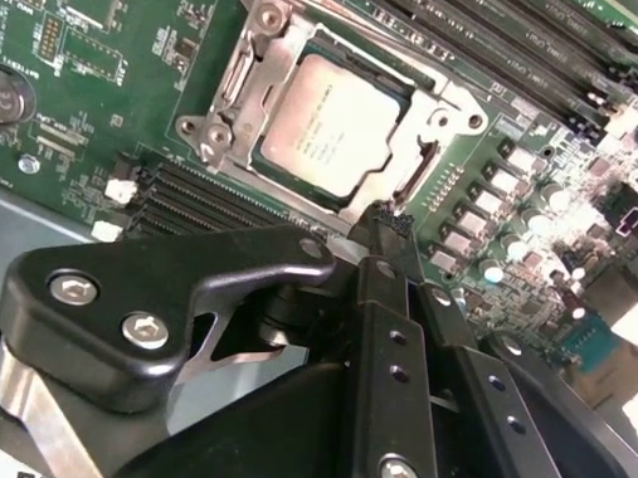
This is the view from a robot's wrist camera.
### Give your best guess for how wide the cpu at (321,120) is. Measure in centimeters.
About 4.4 cm

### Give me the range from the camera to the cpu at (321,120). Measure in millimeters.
About 181 mm

